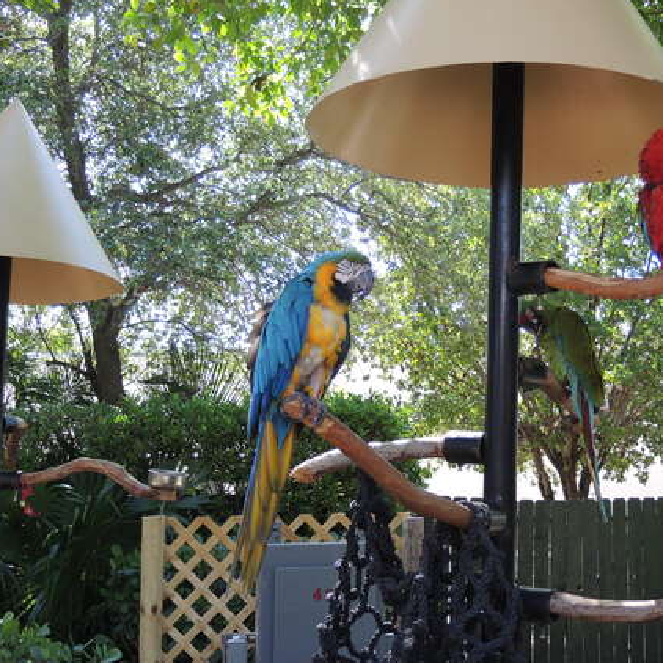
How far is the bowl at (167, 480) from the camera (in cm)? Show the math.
Edge pixels: (147, 477), (186, 482)
Actual span ~ 16.6 cm
Apparent span = sqrt((186 - 147)**2 + (482 - 477)**2) = 39 px
Focal length ~ 1020 px
Distance from the camera = focal length * actual span / apparent span = 1020 * 16.6 / 39 = 434.2 cm
